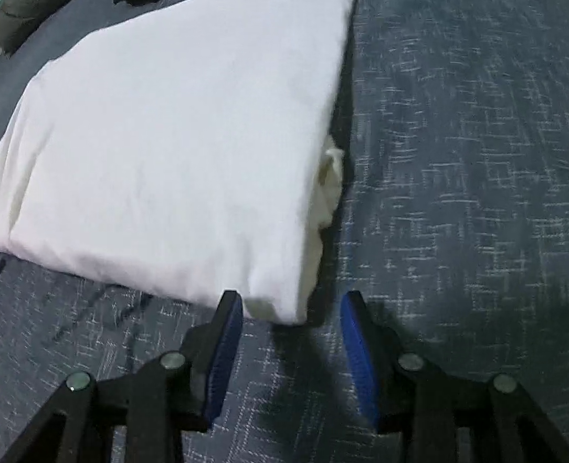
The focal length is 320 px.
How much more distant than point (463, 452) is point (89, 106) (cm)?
Approx. 17.0 centimeters
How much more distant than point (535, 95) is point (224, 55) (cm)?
Approx. 7.9 centimeters
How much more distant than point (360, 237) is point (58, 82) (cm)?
Approx. 17.3 centimeters
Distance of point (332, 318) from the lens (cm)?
Approx. 13.7 centimeters
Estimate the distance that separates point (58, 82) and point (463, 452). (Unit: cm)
Approx. 52.3 centimeters
